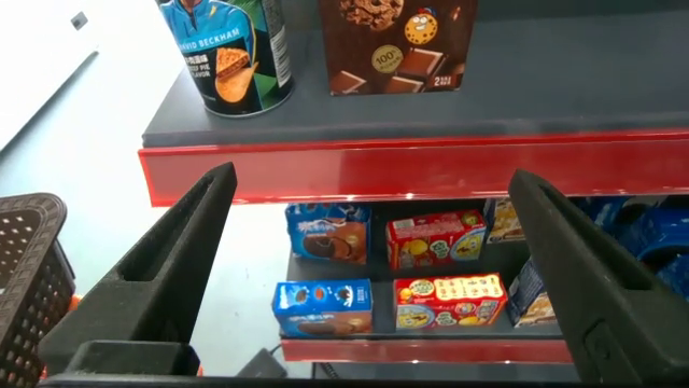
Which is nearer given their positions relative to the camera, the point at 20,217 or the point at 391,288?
the point at 20,217

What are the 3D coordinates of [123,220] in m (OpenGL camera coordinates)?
(-0.865, -0.085, -1.371)

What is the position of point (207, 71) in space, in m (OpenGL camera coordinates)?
(-0.081, 0.075, -0.207)

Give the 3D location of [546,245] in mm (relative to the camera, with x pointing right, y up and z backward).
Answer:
(59, -14, -103)

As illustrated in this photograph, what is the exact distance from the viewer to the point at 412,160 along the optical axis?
0.21 meters

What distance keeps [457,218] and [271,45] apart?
0.41 m

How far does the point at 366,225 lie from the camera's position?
0.53 meters

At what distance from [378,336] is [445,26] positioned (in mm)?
417

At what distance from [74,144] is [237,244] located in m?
1.07

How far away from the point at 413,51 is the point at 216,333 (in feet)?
3.50

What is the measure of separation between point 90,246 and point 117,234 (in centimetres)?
10.0

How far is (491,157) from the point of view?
20.9 cm

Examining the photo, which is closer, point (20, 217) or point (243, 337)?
point (20, 217)

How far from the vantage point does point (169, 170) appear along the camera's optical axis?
0.22 meters

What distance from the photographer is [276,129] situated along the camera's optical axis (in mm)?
215

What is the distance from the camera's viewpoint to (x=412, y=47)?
0.21m

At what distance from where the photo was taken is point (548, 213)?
0.334 ft

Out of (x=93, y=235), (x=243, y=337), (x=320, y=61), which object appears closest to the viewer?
(x=320, y=61)

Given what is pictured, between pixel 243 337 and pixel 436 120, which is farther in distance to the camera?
pixel 243 337

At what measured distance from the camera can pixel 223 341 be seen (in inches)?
40.91

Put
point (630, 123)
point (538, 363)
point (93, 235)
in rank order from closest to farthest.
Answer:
1. point (630, 123)
2. point (538, 363)
3. point (93, 235)

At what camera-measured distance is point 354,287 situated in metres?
0.47

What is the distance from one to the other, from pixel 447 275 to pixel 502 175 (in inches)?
14.73
